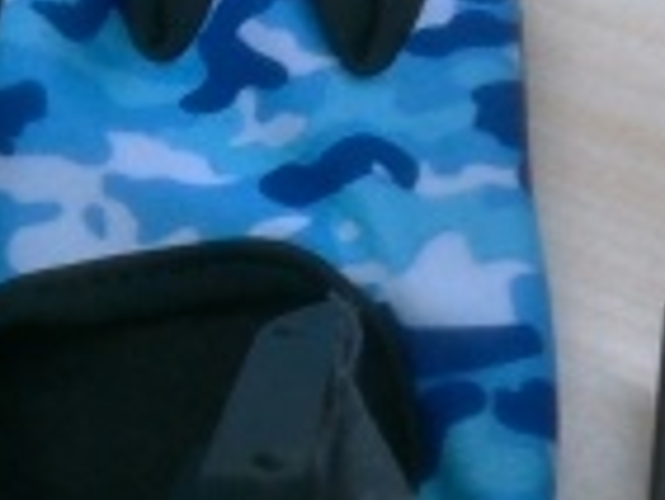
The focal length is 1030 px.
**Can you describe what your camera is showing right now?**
I have a blurry close-up of a blue, white and navy camouflage item, which looks like a glove, with black sections and a dark grey strap-like piece near the bottom. It lies on a pale surface with a light wood-like grain, and there is a sliver of something dark at the right edge.

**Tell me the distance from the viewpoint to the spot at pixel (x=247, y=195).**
0.119 m

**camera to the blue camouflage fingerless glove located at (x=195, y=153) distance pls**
0.123 m

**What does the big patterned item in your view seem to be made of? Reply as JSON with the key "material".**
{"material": "fabric"}

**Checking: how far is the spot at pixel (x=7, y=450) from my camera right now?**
0.102 m

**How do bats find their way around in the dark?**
Many bats use echolocation, making high-pitched calls and listening for the echoes.

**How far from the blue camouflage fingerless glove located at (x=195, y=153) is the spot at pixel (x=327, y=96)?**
0.017 m

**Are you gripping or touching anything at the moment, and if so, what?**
Nothing that I can make out.

